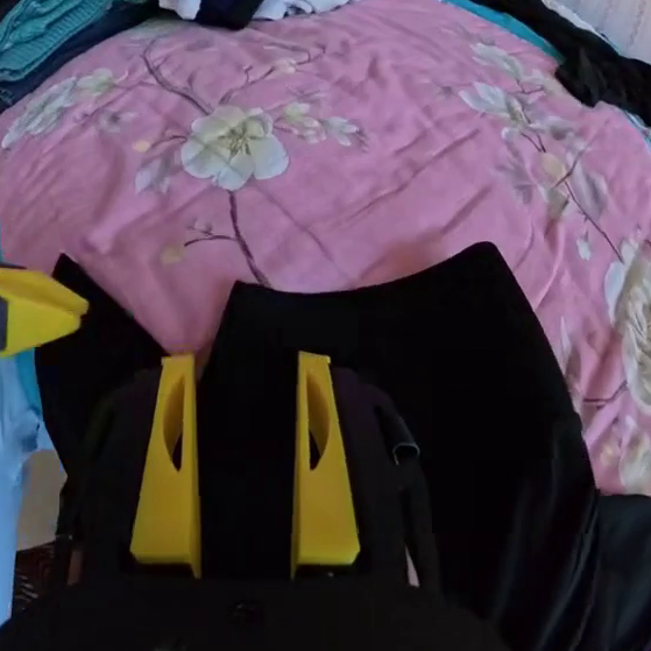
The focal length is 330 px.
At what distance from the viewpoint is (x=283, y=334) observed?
0.169 metres

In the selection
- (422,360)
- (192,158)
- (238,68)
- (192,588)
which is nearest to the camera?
(192,588)

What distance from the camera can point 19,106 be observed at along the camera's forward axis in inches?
9.93

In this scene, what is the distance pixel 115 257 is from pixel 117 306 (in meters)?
0.038

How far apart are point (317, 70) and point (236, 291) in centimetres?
25.1

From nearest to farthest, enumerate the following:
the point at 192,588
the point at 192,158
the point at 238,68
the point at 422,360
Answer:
the point at 192,588 < the point at 422,360 < the point at 192,158 < the point at 238,68

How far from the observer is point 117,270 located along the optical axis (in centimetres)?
17.6

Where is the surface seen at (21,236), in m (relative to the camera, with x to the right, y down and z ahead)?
(-0.244, -0.083, 0.187)

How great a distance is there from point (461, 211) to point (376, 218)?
67 millimetres

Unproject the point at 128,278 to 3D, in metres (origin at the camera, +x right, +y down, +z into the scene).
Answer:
(-0.119, -0.031, 0.175)

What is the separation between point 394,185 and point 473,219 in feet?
0.197

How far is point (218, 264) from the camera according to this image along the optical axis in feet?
0.600

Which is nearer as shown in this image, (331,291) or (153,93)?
(331,291)

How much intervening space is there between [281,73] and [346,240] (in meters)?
0.201

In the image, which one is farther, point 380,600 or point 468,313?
point 468,313

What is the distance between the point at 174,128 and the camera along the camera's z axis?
0.731 feet

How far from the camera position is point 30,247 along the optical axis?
0.600 ft

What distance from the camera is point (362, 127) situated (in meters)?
0.239

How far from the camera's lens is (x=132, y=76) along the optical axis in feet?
0.835

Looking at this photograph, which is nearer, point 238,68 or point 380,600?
point 380,600

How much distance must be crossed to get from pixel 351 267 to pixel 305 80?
203 mm

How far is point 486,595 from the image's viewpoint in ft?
0.426

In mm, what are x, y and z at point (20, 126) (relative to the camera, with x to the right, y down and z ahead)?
(-343, -260, 237)
